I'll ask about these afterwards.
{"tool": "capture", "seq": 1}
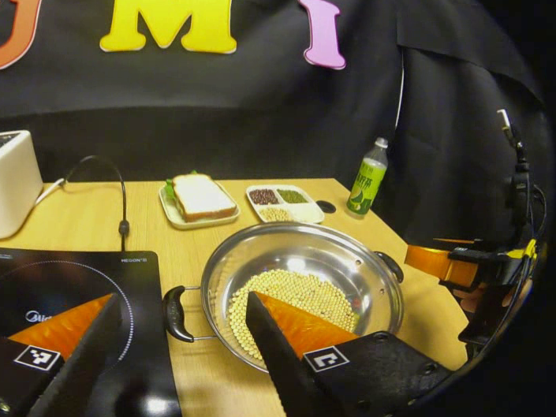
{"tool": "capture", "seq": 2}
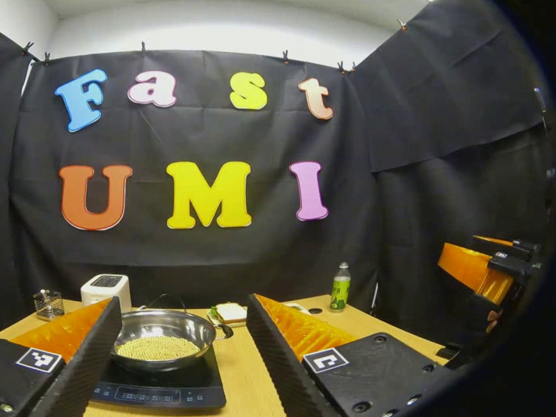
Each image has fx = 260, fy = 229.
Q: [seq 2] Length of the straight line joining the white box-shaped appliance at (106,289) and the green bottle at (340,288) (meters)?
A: 0.714 m
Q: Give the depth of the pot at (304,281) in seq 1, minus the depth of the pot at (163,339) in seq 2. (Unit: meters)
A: -0.146 m
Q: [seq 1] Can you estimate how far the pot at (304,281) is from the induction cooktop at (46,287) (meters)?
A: 0.320 m
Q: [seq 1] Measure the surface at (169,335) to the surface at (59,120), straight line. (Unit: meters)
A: 0.562 m
